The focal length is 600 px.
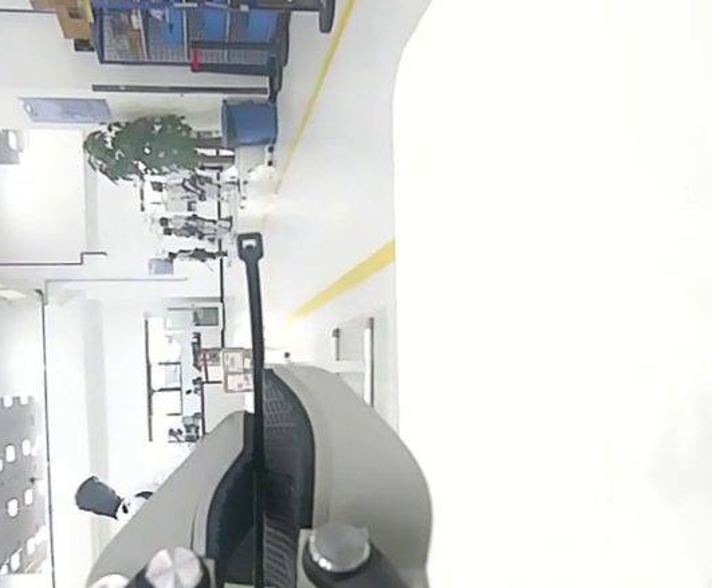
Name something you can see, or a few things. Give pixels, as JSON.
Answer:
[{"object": "zip tie", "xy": [255, 302]}]

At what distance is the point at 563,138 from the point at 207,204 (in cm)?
609.6

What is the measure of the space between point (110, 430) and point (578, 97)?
6831 millimetres

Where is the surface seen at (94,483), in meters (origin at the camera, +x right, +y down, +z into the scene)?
(-1.351, 0.979, 2.792)

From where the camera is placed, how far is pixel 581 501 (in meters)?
0.365

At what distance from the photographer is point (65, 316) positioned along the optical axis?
21.001ft

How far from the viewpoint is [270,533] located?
113 millimetres

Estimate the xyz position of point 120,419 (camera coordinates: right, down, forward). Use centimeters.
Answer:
(-270.6, 144.1, 635.8)

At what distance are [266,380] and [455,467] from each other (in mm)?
443

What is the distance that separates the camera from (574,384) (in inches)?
15.09

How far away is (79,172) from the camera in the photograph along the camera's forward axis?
651.7 centimetres

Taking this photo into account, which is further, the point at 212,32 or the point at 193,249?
the point at 193,249

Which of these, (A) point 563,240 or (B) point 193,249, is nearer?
(A) point 563,240

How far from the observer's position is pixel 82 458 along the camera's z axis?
20.682ft

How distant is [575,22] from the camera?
415 millimetres

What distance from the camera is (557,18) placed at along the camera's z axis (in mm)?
433

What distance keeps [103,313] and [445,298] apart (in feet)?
21.506

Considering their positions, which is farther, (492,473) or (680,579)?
(492,473)
